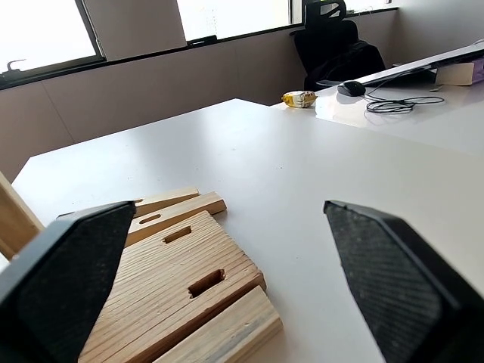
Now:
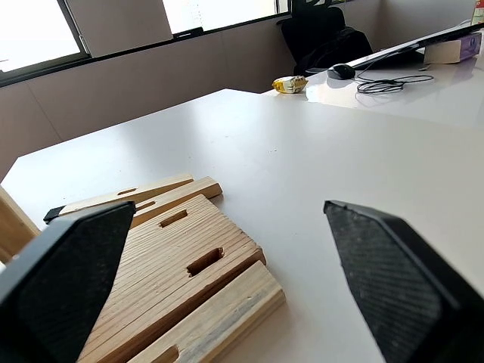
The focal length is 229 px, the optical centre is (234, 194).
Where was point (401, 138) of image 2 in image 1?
[407, 162]
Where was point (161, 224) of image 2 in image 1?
[165, 240]
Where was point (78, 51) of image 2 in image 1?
[93, 53]
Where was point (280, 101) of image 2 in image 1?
[289, 115]
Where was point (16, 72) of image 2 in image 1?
[32, 72]
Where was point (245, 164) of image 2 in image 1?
[251, 180]
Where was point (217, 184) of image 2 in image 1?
[222, 201]
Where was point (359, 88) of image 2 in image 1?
[368, 106]
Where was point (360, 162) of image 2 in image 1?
[365, 186]
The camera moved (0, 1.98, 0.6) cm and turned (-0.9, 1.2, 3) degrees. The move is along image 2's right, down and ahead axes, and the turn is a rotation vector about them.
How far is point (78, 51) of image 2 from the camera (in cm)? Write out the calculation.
Match in image 1: (93, 53)
Lens distortion: small
With the camera's turn undone = (93, 53) rotated by (0.9, -1.2, -3) degrees = (77, 54)
Disparity in y = 54 − 51 = 3 px, too small to triangulate
Depth ≈ 120.3 cm
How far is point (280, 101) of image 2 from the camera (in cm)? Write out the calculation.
Match in image 1: (289, 115)
Lens distortion: small
With the camera's turn undone = (289, 115) rotated by (0.9, -1.2, -3) degrees = (280, 109)
Disparity in y = 109 − 101 = 8 px, too small to triangulate
Depth ≈ 65.9 cm
